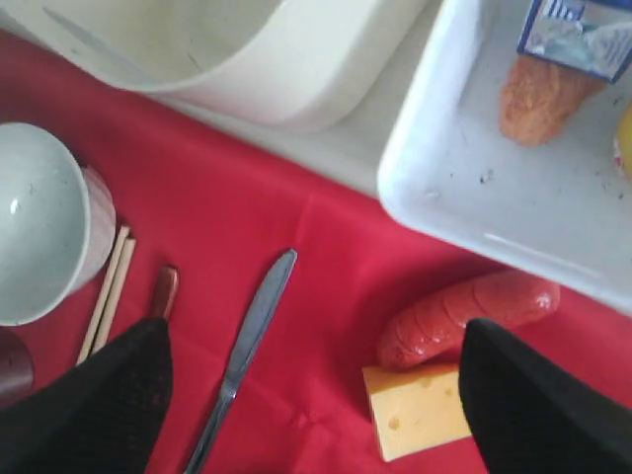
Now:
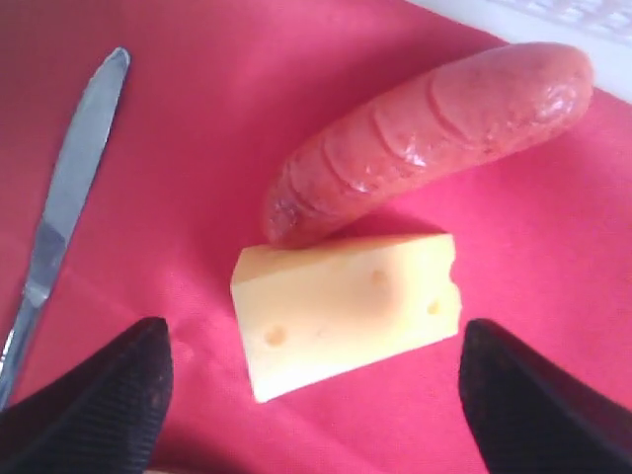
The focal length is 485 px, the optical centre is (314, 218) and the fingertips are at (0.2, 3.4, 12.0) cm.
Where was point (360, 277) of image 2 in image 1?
[439, 392]
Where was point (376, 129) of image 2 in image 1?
[445, 310]
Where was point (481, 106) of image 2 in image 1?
[501, 303]
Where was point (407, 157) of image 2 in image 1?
[462, 326]
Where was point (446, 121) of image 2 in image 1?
[483, 309]
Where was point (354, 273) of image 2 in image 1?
[436, 389]
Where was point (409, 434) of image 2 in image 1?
out of view
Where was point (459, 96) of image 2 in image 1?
[489, 297]
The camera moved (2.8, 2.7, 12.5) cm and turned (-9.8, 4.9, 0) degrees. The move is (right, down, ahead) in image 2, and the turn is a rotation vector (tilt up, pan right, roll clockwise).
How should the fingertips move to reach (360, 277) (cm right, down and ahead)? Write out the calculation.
Same point in image 1: (439, 392)
Lens distortion: small
With the camera's turn undone = (439, 392) rotated by (9.8, -4.9, 0) degrees = (391, 301)
Parallax in x = 391 - 360 = 31 px
Pixels from centre = 391 - 314 = 77 px
Depth = (focal length · move right - pixels from centre · move ahead) / parallax = (485 · 2.8 - 77 · 12.5) / 31 = (1358 - 962.5) / 31 = 395.5 / 31 = 12.8 cm
Right of the camera = (x - centre x) · depth / focal length = (360 - 314) · 12.8 / 485 = 1.2 cm
Down from the camera = (y - centre y) · depth / focal length = (277 - 218) · 12.8 / 485 = 1.6 cm
From the fingertips = (right, down, depth) - fingertips = (1.2, 1.6, 12.8) - (0.2, 3.4, 12.0) = (1.0, -1.8, 0.8) cm
Between the fingers? maybe
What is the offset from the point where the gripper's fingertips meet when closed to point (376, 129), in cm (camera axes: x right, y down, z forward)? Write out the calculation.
Same point in image 1: (445, 310)
Lens distortion: small
With the camera's turn undone = (445, 310) rotated by (9.8, -4.9, 0) degrees = (399, 225)
Parallax in y = 225 - 129 = 96 px
Pixels from centre = 225 - 218 = 7 px
Depth = (focal length · move down - pixels from centre · move ahead) / parallax = (485 · 2.7 - 7 · 12.5) / 96 = (1309.5 - 87.5) / 96 = 1222 / 96 = 12.7 cm
Right of the camera = (x - centre x) · depth / focal length = (376 - 314) · 12.7 / 485 = 1.6 cm
Down from the camera = (y - centre y) · depth / focal length = (129 - 218) · 12.7 / 485 = -2.3 cm
From the fingertips = (right, down, depth) - fingertips = (1.6, -2.3, 12.7) - (0.2, 3.4, 12.0) = (1.4, -5.7, 0.7) cm
Between the fingers? no
